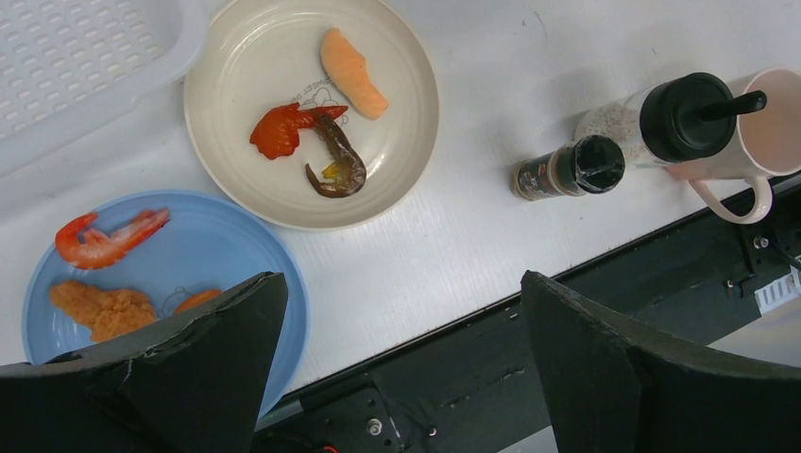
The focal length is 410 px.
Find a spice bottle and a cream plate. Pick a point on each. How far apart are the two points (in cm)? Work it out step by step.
Spice bottle: at (582, 169), depth: about 27.7 cm
Cream plate: at (257, 73), depth: about 33.1 cm
Difference in the image plane: about 25.5 cm
Depth difference = 33.1 - 27.7 = 5.4 cm
Distance = sqrt(difference in the image plane^2 + depth difference^2) = sqrt(25.5^2 + 5.4^2) = 26.1 cm
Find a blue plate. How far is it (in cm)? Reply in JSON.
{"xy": [215, 245], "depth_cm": 33.0}
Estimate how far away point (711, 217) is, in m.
0.43
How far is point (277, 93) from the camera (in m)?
0.34
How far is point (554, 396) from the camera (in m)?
0.12
